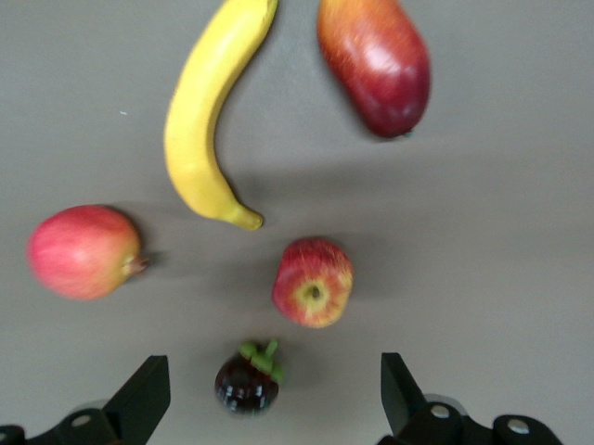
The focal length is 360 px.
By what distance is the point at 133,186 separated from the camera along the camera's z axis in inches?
12.70

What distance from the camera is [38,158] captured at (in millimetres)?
315

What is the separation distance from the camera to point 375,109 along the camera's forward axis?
25.3 cm

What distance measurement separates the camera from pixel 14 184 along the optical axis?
0.32 meters

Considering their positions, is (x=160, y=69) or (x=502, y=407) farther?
(x=502, y=407)

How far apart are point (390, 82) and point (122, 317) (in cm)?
33.3

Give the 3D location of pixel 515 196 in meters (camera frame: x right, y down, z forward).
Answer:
(0.194, -0.027, 0.320)

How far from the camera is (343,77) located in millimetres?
256

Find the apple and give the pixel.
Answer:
(313, 282)

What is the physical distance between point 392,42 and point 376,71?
2.1cm

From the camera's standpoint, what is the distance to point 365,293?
1.162ft

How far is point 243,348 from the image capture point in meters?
0.36

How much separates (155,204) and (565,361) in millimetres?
446

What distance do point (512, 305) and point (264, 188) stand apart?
271 mm

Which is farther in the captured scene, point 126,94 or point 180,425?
point 180,425

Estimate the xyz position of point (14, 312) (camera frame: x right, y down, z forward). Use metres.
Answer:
(-0.294, 0.089, 0.367)

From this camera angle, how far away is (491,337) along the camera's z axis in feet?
1.21

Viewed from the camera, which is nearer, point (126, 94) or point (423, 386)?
point (126, 94)
